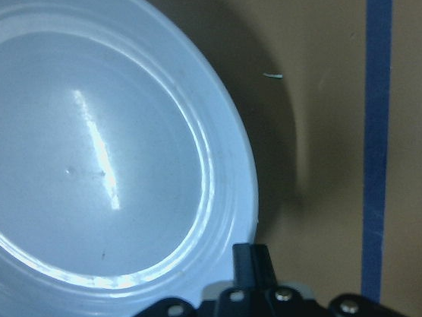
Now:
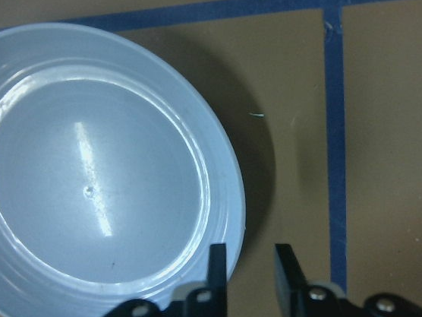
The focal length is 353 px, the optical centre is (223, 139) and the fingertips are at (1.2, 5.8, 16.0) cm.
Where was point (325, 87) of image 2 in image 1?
[365, 37]
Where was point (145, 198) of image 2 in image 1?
[135, 180]
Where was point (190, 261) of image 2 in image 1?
[191, 253]
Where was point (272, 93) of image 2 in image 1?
[294, 47]
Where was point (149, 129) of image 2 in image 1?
[136, 96]
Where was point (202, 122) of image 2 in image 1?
[201, 85]
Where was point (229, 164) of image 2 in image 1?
[237, 141]
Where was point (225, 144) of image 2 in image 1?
[231, 115]
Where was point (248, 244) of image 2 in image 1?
[261, 237]
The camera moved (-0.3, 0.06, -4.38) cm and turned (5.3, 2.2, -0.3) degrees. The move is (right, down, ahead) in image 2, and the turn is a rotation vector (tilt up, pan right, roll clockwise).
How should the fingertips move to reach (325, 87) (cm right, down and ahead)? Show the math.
Match in image 1: (365, 37)
Lens distortion: small
Corrected for the turn = (365, 37) rotated by (-5.3, -2.2, 0.3) degrees = (347, 73)
Shift in x = 347 - 325 = 22 px
Pixels from centre = 347 - 223 = 124 px
Depth = (focal length * move right - pixels from centre * move ahead) / shift = (353 * (-0.3) - 124 * (-4.38)) / 22 = (-105.9 - (-543.12)) / 22 = 437.22 / 22 = 19.9 cm
Right of the camera = (x - centre x) * depth / focal length = (325 - 223) * 19.9 / 353 = 5.8 cm
Down from the camera = (y - centre y) * depth / focal length = (87 - 139) * 19.9 / 353 = -2.9 cm
Offset = (right, down, depth) - fingertips = (5.8, -2.9, 19.9) - (1.2, 5.8, 16.0) = (4.6, -8.7, 3.9) cm
Would the fingertips close on that exact spot? no
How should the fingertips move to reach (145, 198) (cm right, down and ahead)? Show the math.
Match in image 1: (135, 180)
Lens distortion: small
Corrected for the turn = (135, 180) rotated by (-5.3, -2.2, 0.3) degrees = (119, 214)
Shift in x = 119 - 145 = -26 px
Pixels from centre = 119 - 223 = -104 px
Depth = (focal length * move right - pixels from centre * move ahead) / shift = (353 * (-0.3) - (-104) * (-4.38)) / (-26) = (-105.9 - 455.52) / (-26) = -561.42 / (-26) = 21.6 cm
Right of the camera = (x - centre x) * depth / focal length = (145 - 223) * 21.6 / 353 = -4.8 cm
Down from the camera = (y - centre y) * depth / focal length = (198 - 139) * 21.6 / 353 = 3.6 cm
Offset = (right, down, depth) - fingertips = (-4.8, 3.6, 21.6) - (1.2, 5.8, 16.0) = (-6.0, -2.2, 5.6) cm
Would the fingertips close on that exact spot? no
